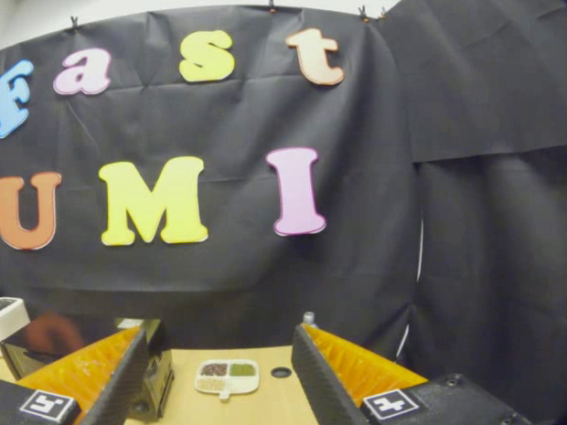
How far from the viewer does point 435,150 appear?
2.903 feet

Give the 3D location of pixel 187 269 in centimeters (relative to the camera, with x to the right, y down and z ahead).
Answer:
(-29.6, 20.3, 86.5)

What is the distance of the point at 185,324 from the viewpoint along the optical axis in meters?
0.859

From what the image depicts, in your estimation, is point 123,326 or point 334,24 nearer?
point 123,326

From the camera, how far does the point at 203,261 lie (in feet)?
2.873

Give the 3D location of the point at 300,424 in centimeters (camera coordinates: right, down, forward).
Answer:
(7.0, 48.0, 44.5)

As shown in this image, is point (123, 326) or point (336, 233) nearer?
point (123, 326)

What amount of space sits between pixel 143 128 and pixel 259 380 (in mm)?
938

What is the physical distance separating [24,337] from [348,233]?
98.4 cm

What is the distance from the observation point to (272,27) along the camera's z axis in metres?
0.980

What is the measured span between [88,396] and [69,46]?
1.363 metres

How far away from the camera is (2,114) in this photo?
0.683 meters

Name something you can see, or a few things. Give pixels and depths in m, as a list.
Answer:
- divided food tray (228, 377): 0.603 m

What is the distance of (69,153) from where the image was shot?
2.569 ft

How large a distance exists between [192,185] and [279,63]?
24.13 inches

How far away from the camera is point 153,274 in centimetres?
84.3

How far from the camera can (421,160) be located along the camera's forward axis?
965 mm

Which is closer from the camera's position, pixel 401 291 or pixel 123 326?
pixel 123 326
